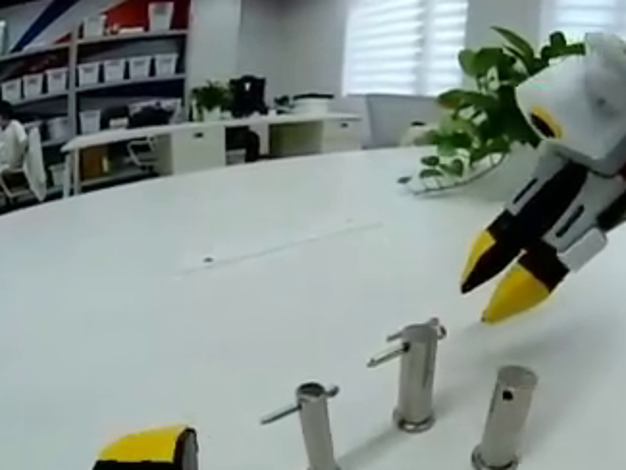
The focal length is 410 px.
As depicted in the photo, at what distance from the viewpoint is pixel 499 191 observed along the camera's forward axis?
78.7 centimetres

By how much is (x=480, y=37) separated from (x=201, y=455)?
3322 millimetres

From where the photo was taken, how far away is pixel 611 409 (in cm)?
20.0

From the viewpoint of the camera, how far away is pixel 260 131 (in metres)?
4.215

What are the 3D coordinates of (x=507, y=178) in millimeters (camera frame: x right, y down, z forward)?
(416, -128, 806)

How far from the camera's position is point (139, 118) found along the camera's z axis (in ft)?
11.735

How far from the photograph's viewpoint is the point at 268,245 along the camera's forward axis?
1.701 ft

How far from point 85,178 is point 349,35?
3472 mm

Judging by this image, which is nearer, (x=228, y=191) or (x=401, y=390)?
(x=401, y=390)

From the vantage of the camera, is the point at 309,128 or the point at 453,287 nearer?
the point at 453,287

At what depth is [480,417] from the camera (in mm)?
221

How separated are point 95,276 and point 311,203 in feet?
1.254

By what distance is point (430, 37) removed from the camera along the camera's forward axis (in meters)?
3.306

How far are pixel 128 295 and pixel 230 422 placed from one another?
0.225 metres

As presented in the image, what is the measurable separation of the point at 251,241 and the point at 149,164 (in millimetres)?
4086

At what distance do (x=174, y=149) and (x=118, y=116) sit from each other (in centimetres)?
257.0

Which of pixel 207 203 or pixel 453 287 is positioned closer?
pixel 453 287

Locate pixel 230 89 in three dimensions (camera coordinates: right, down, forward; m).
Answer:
(-0.824, -1.331, 3.595)

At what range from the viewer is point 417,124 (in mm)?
1806

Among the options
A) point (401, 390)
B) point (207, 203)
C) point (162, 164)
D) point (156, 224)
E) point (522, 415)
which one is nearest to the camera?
point (522, 415)

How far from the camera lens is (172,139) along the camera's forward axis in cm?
286.3

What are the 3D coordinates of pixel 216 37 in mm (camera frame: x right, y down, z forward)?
(-1499, -2730, 5191)

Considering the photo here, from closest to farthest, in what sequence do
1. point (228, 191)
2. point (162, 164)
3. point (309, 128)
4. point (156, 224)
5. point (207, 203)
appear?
point (156, 224), point (207, 203), point (228, 191), point (162, 164), point (309, 128)
